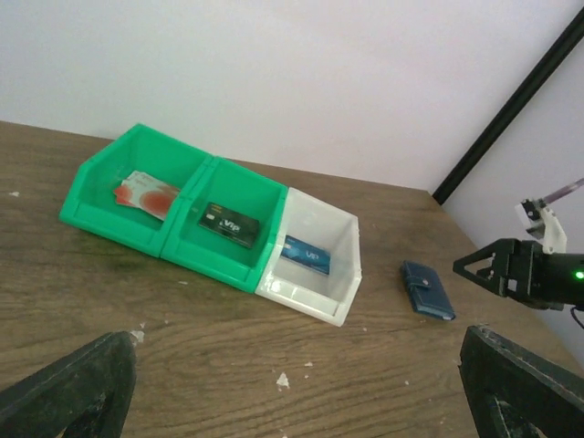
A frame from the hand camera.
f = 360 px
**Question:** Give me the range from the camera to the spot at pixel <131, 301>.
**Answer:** 395 millimetres

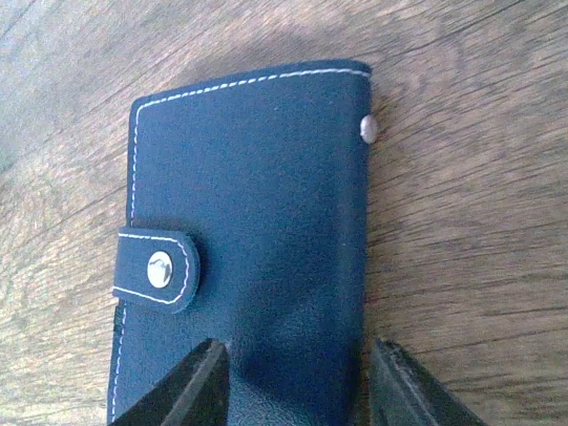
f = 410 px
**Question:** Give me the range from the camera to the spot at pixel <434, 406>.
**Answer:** 63 millimetres

